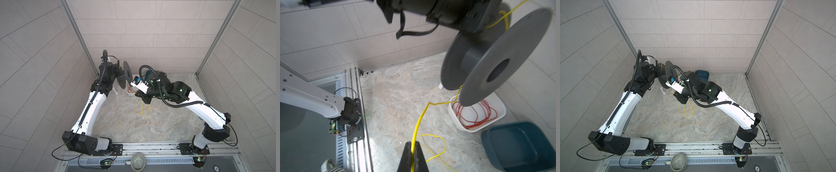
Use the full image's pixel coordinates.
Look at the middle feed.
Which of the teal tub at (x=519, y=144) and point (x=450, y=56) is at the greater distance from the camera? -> teal tub at (x=519, y=144)
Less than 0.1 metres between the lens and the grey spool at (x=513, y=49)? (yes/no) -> No.
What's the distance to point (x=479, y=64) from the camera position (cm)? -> 15.3
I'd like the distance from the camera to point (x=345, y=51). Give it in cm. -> 51.6
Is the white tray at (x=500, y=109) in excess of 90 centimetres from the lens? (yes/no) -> No.
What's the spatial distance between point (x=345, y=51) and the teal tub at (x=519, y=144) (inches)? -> 37.2
